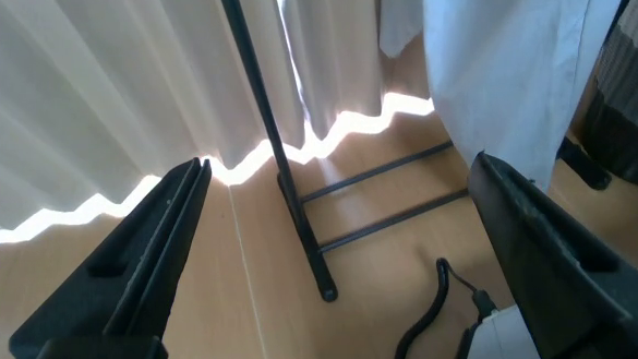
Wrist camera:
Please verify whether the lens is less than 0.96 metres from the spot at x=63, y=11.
yes

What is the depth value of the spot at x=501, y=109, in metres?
0.495 metres

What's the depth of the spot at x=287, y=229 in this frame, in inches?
35.7 inches

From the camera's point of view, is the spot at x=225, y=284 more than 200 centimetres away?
no

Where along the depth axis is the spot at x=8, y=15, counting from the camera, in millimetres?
616 millimetres

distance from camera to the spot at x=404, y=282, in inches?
31.1 inches

